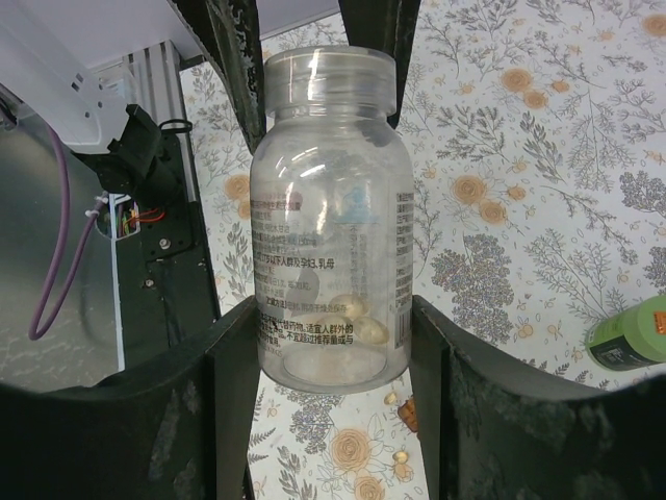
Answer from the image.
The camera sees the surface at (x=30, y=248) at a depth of 580 mm.
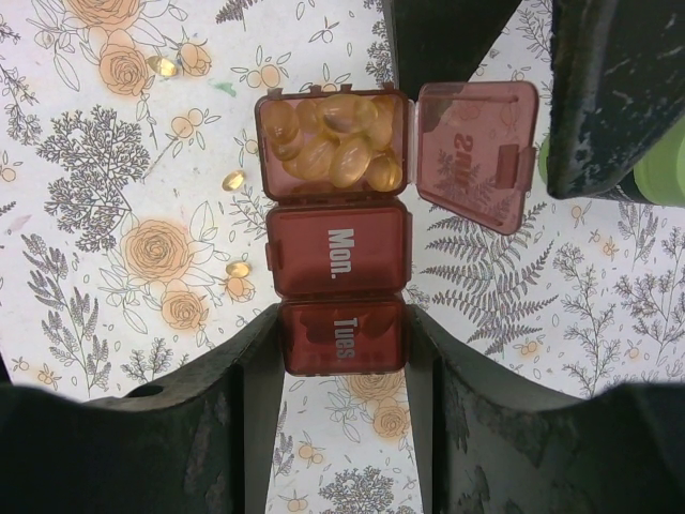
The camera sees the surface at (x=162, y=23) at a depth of 235 mm.
